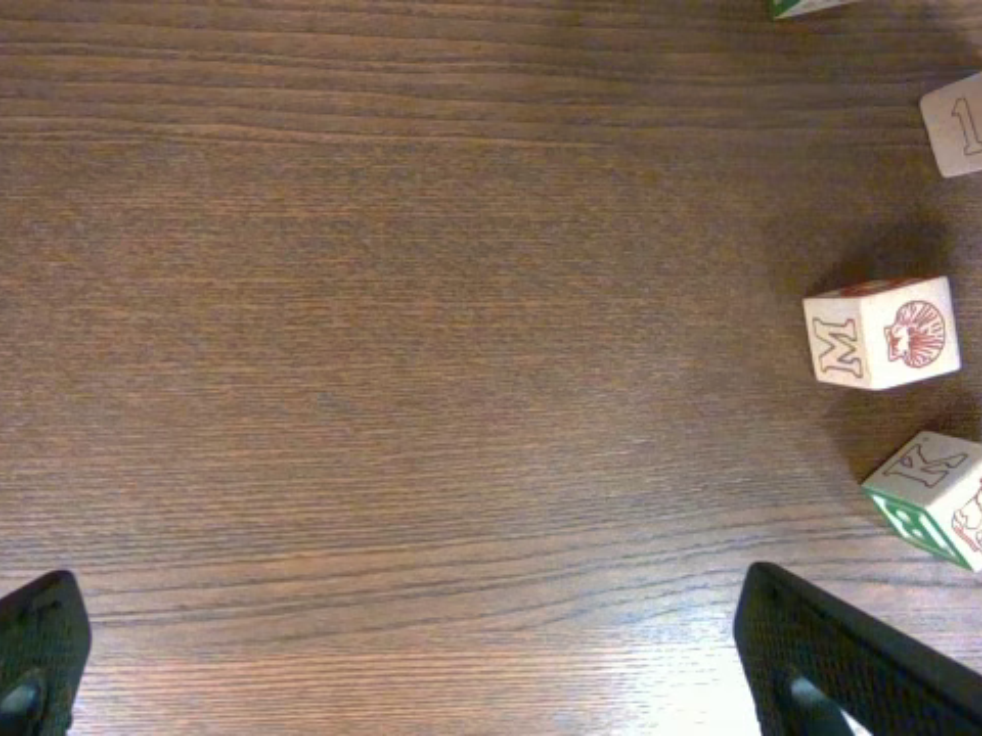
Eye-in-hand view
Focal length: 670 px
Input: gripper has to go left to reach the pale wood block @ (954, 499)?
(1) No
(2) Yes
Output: 1
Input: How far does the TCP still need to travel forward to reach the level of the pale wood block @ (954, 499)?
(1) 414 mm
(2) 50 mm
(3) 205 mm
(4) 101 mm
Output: 4
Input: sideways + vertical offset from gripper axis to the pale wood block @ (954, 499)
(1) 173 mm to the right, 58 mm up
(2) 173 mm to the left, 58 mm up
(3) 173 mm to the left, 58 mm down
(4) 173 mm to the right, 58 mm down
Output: 4
